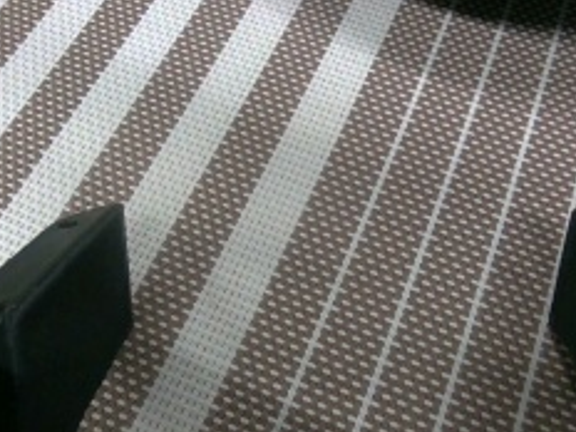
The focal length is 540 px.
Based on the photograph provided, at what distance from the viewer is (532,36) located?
12.8cm

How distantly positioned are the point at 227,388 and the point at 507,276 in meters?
0.057

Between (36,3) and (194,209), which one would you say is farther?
(36,3)

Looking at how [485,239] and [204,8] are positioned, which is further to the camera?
[204,8]

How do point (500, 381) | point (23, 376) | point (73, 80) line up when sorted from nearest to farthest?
point (23, 376), point (500, 381), point (73, 80)

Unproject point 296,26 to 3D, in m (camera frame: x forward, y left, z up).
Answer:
(0.130, -0.002, 0.046)

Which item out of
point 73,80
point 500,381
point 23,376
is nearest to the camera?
point 23,376

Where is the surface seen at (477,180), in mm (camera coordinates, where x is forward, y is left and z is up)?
(113, -40, 8)

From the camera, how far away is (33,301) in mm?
63

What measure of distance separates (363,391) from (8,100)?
0.326 feet

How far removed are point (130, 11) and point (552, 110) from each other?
10.2 cm

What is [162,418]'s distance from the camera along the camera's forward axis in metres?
0.094

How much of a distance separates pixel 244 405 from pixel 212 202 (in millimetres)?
40

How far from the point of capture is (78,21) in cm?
13.1

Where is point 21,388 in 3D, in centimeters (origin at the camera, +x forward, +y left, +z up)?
(6.1, 3.0, -1.9)

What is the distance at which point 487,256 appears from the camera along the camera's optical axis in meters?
0.106

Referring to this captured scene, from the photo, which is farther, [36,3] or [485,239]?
[36,3]

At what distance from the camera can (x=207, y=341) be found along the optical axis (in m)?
0.100

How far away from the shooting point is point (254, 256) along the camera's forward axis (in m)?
0.106

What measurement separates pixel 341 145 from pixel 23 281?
71 millimetres

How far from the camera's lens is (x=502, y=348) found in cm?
9.9

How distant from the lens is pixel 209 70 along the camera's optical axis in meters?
0.125

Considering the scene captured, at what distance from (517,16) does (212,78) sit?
0.076 meters
